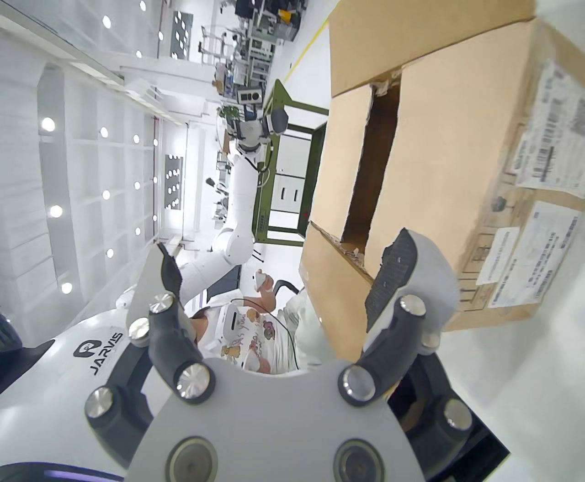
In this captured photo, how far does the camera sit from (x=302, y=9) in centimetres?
327.2

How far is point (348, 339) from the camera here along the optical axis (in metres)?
0.28

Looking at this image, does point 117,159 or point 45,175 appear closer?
point 45,175

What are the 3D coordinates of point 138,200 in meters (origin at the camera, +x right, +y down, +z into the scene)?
(-4.212, -0.965, 6.236)

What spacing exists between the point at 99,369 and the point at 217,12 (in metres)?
7.73

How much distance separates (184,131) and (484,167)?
7717 millimetres

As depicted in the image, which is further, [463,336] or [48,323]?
[48,323]

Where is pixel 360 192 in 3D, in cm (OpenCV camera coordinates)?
(11.4, -6.2, 32.6)

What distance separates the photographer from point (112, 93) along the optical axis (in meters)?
4.92

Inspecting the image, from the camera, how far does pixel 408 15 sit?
18.4 centimetres

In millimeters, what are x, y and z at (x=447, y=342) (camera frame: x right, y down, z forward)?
(249, 165, 314)

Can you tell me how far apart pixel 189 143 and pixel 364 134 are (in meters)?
7.32

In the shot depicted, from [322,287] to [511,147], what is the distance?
28.9 cm

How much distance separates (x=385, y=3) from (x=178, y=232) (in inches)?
304.11

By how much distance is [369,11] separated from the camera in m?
0.23

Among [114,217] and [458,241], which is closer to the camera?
[458,241]

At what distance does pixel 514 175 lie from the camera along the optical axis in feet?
0.47

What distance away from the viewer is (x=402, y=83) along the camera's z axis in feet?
0.69

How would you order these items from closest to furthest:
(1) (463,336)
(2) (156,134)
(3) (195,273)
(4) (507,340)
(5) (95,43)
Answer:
(4) (507,340) → (1) (463,336) → (3) (195,273) → (5) (95,43) → (2) (156,134)

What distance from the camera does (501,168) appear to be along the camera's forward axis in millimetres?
137

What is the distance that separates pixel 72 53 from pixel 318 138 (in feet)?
16.37

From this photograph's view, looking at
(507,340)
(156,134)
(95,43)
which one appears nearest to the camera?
(507,340)

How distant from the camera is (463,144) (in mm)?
153
